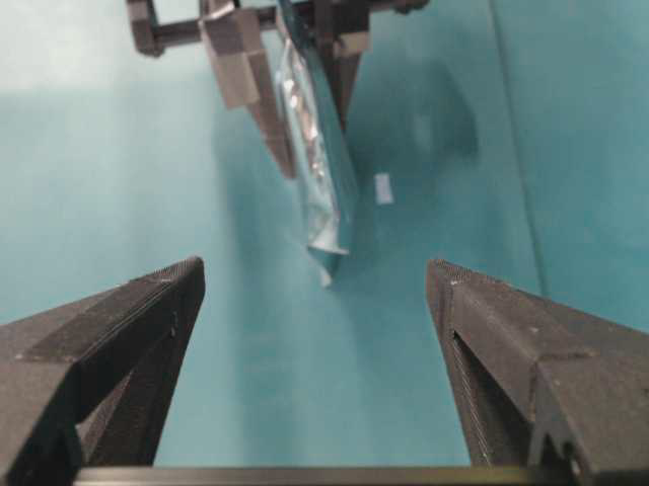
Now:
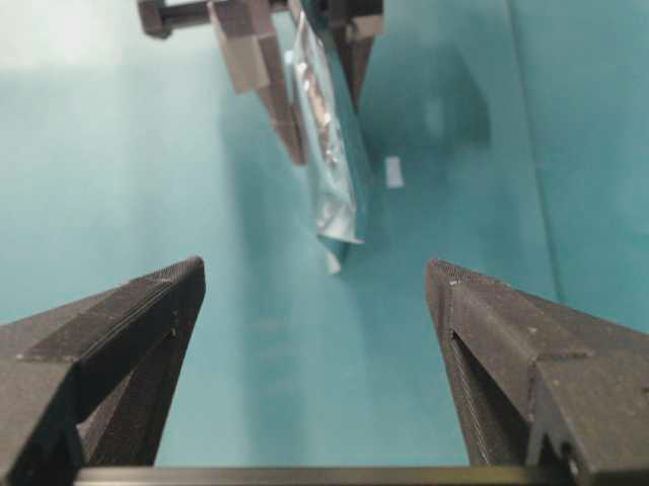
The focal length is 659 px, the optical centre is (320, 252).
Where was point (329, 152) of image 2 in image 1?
[315, 165]
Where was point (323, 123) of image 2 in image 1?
[310, 137]
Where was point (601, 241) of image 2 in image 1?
[587, 252]
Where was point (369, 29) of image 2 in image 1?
[356, 46]
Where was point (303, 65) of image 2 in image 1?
[290, 82]
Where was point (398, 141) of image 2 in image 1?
[387, 156]
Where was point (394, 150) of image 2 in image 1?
[384, 166]
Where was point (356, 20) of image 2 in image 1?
[343, 37]
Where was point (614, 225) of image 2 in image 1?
[598, 236]
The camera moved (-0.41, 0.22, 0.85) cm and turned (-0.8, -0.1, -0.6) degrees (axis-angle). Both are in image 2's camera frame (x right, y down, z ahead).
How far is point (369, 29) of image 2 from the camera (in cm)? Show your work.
Same point in image 1: (356, 46)
Lens distortion: small
Corrected for the turn = (356, 46) rotated by (0.8, 0.1, 0.6) degrees = (360, 36)
Disparity in x = 360 - 369 = -9 px, too small to triangulate
Depth by eye ≈ 33.2 cm
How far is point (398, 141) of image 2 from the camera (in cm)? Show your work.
Same point in image 1: (387, 156)
Lens distortion: small
Corrected for the turn = (387, 156) rotated by (0.8, 0.1, 0.6) degrees = (389, 147)
Disparity in x = 389 - 398 = -9 px, too small to triangulate
Depth by eye ≈ 40.4 cm
